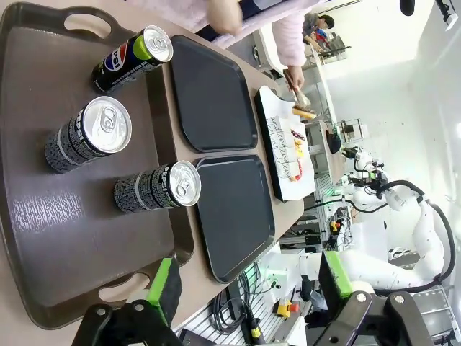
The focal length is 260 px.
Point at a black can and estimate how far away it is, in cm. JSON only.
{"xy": [171, 185], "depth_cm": 26.6}
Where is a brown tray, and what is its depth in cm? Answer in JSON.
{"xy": [73, 246], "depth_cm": 26.6}
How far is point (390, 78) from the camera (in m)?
2.965
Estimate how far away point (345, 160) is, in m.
2.841
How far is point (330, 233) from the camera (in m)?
2.559
